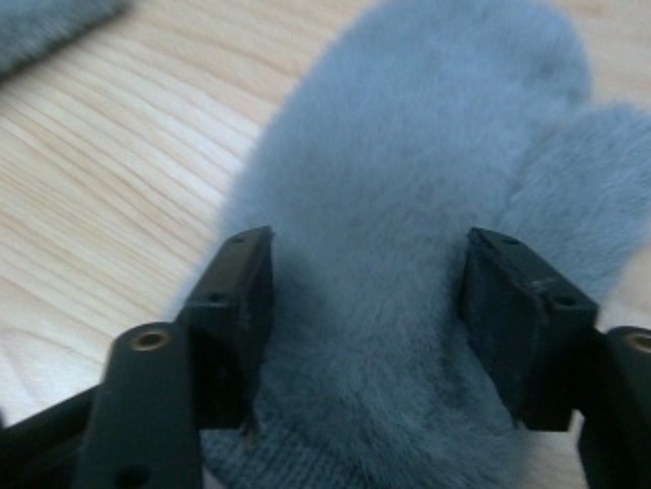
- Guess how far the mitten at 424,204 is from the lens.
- 0.099 metres
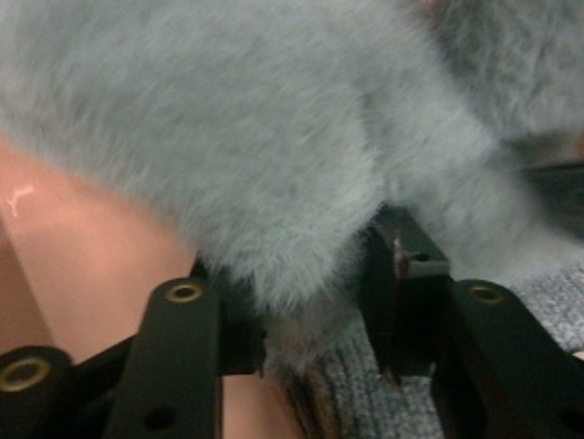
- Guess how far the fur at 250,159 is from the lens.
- 0.082 metres
